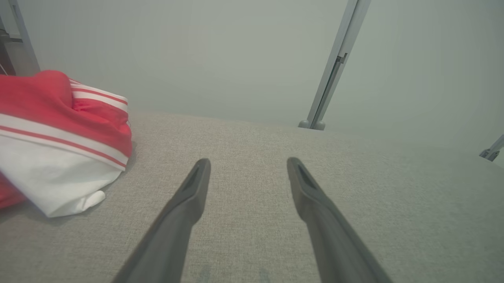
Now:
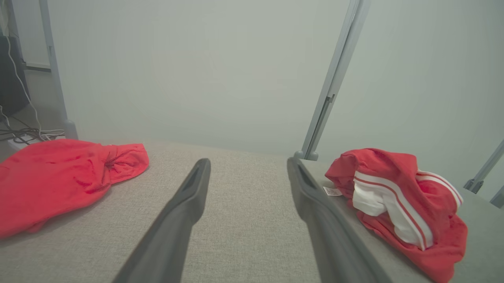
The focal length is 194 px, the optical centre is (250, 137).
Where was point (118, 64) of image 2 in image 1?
[93, 23]
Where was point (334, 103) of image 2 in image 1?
[346, 64]
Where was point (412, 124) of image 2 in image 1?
[431, 88]
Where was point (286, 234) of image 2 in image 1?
[292, 222]
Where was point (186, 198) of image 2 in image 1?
on the gripper
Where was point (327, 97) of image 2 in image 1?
[338, 57]
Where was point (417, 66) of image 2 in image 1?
[444, 18]
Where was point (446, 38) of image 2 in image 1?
out of view
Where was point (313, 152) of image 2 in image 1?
[320, 121]
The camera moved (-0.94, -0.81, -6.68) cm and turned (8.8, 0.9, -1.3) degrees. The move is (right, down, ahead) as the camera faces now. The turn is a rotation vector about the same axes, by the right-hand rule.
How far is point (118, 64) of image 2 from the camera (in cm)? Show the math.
Match in image 1: (93, 23)
Lens distortion: too large to triangulate
Depth by eye ≈ 63.8 cm
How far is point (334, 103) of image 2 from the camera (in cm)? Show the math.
Match in image 1: (346, 64)
Lens distortion: small
Corrected for the turn = (346, 64) rotated by (-8.8, -0.9, 1.3) degrees = (339, 99)
Parallax in x = 339 - 334 = 5 px, too small to triangulate
Depth by eye ≈ 76.5 cm
